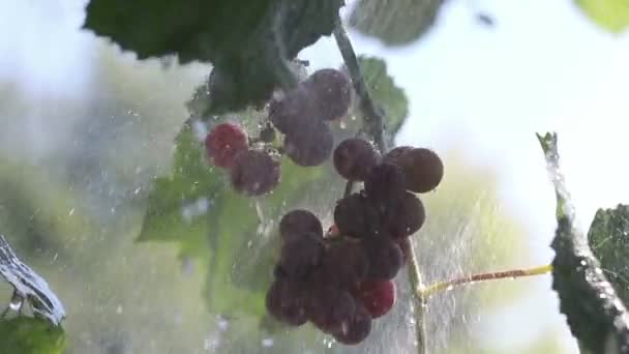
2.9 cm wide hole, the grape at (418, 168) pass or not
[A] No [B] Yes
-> [B] Yes
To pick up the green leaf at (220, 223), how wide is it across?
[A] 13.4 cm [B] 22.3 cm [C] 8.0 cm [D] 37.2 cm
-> [C] 8.0 cm
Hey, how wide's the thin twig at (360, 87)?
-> 0.5 cm
